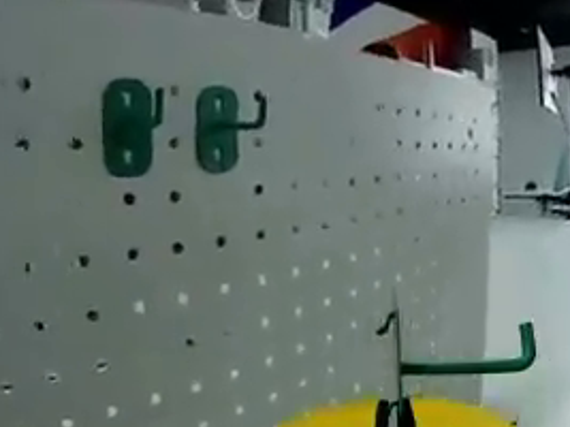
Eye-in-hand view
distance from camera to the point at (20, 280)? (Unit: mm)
roughly 174 mm

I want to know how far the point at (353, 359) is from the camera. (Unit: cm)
roughly 31.7 cm

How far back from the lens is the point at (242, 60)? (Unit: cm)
roughly 23.7 cm

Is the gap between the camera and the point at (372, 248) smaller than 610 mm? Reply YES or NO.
YES

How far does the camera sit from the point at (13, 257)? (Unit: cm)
roughly 17.1 cm

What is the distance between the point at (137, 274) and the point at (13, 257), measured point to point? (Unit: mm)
roughly 63 mm

